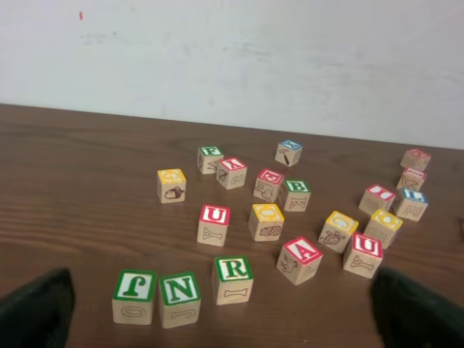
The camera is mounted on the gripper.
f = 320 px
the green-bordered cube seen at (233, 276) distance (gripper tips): 7.2 in
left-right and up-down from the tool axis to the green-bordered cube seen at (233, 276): right by 0.5 in, down by 5.0 in
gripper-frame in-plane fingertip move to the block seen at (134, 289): left by 2.6 in, down by 4.7 in
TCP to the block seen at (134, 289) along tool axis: 4.4 in
